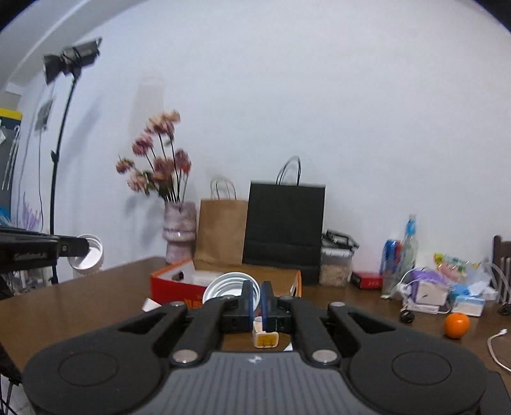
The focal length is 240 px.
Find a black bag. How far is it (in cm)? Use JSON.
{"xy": [284, 215], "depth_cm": 77.6}
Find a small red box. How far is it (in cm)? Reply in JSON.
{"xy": [362, 280], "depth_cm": 72.4}
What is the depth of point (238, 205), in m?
0.87
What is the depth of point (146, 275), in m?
0.70
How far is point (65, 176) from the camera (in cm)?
120.4
